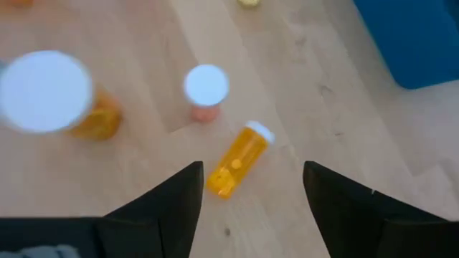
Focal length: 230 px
- left or right of the jaws: the white cap at <45, 79>
[A] right [B] left
- B
- Along the tool's pointing axis, how far past the tip is the white cap at <45, 79>?
[A] 4.9 cm [B] 0.8 cm [C] 2.7 cm [D] 1.5 cm
- C
- How much more must the gripper move forward for its fingers to be level with the yellow-pill bottle at <255, 137>?
[A] 29.9 cm [B] 6.8 cm [C] 14.3 cm
- B
- Determine the left-right offset of the yellow-pill bottle at <255, 137> from the fingertips.
- 0.9 cm right.
